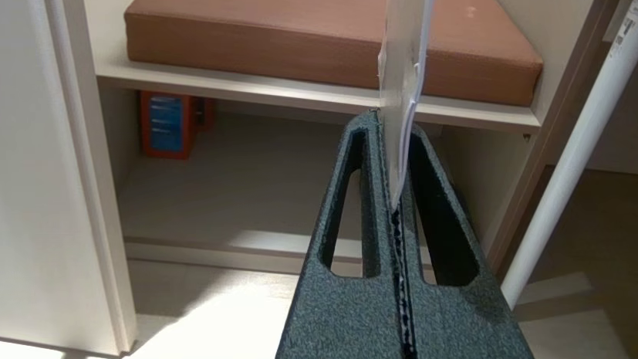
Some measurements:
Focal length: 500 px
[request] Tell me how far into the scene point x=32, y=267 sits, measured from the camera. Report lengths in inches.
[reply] 29.9 in
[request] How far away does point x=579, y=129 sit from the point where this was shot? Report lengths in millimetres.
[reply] 742 mm
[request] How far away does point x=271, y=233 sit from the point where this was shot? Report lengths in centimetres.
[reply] 106.9 cm
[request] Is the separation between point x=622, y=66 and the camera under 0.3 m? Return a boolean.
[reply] false
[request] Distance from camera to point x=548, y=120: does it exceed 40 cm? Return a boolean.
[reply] true
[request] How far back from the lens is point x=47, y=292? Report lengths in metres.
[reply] 0.792 m
